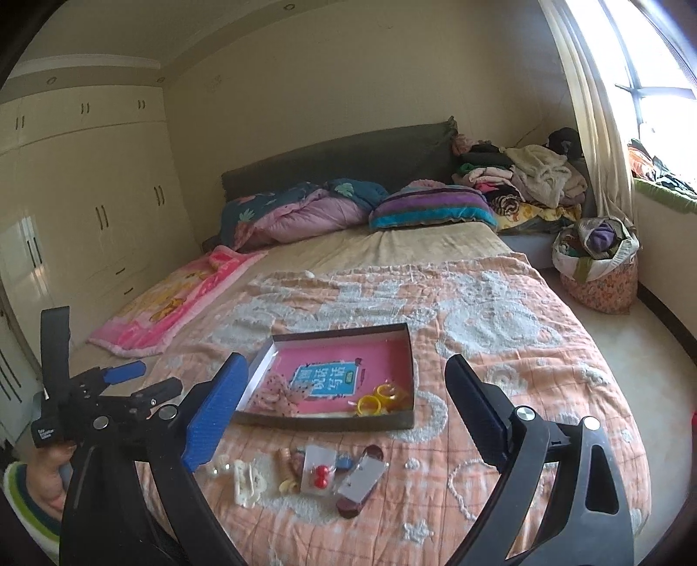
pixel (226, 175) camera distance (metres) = 2.33
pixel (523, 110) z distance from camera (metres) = 1.55
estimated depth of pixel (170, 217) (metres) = 2.44
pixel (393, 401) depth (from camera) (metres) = 0.38
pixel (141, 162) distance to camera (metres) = 1.98
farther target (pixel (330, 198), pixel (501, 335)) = pixel (330, 198)
